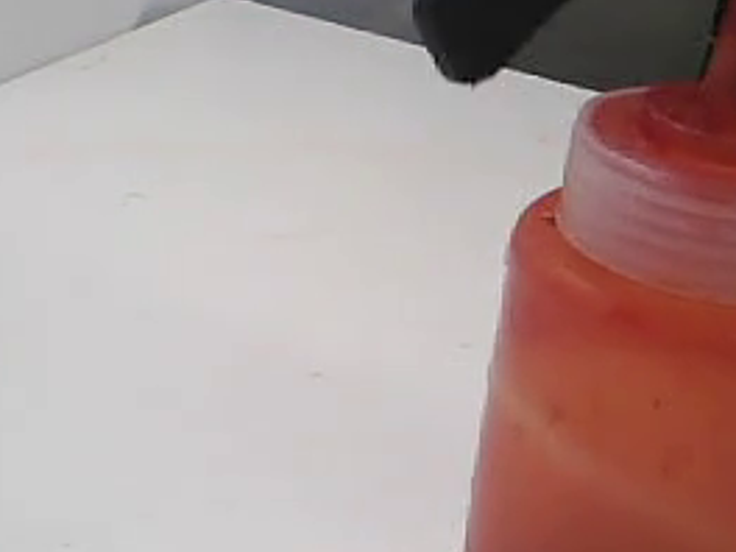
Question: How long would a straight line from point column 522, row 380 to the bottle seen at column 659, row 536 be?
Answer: 38 mm

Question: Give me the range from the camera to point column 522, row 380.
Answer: 269 mm

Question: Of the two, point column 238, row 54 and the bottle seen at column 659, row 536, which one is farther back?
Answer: Point column 238, row 54

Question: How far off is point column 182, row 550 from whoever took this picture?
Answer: 409 mm

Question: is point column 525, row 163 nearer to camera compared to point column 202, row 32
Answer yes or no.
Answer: Yes

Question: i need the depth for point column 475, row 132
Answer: 704 mm

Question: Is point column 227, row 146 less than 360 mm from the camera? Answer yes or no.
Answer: No

